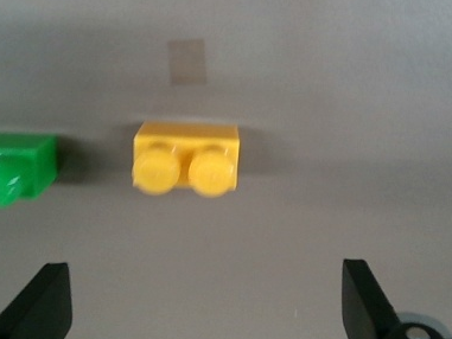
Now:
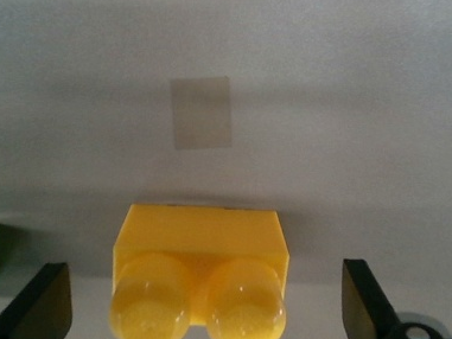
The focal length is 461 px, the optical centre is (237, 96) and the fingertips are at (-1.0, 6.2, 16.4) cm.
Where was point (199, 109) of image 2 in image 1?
[186, 60]
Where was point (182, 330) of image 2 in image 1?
[174, 179]
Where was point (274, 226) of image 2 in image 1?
[234, 131]
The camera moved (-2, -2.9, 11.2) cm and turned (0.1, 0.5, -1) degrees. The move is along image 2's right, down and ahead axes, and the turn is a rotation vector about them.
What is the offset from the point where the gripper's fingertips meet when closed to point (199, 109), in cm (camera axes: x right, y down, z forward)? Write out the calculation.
Match in image 1: (186, 60)
Lens distortion: small
Without the rotation = (186, 60) rotated by (-0.1, -0.5, 1) degrees = (183, 60)
Disparity in y = 60 - 109 = -49 px
Pixels from centre = 60 - 96 = -36 px
Depth = (focal length * move down - pixels from centre * move ahead) / disparity = (461 * (-2.9) - (-36) * 11.2) / (-49) = (-1336.9 - (-403.2)) / (-49) = -933.7 / (-49) = 19.1 cm
Right of the camera = (x - centre x) * depth / focal length = (199 - 237) * 19.1 / 461 = -1.6 cm
Down from the camera = (y - centre y) * depth / focal length = (109 - 96) * 19.1 / 461 = 0.5 cm
Offset = (right, down, depth) - fingertips = (-1.6, 0.5, 19.1) - (-1.0, 6.2, 16.4) = (-0.6, -5.7, 2.7) cm
Between the fingers? no
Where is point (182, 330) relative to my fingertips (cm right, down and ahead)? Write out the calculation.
Match in image 1: (174, 179)
Lens distortion: small
Without the rotation = (174, 179) rotated by (-0.1, -0.5, 1) degrees = (168, 179)
Disparity in y = 179 - 330 = -151 px
Pixels from centre = 179 - 96 = 83 px
Depth = (focal length * move down - pixels from centre * move ahead) / disparity = (461 * (-2.9) - 83 * 11.2) / (-151) = (-1336.9 - 929.6) / (-151) = -2266.5 / (-151) = 15.0 cm
Right of the camera = (x - centre x) * depth / focal length = (182 - 237) * 15.0 / 461 = -1.8 cm
Down from the camera = (y - centre y) * depth / focal length = (330 - 96) * 15.0 / 461 = 7.6 cm
Offset = (right, down, depth) - fingertips = (-1.8, 7.6, 15.0) - (-1.0, 6.2, 16.4) = (-0.8, 1.4, -1.4) cm
Between the fingers? maybe
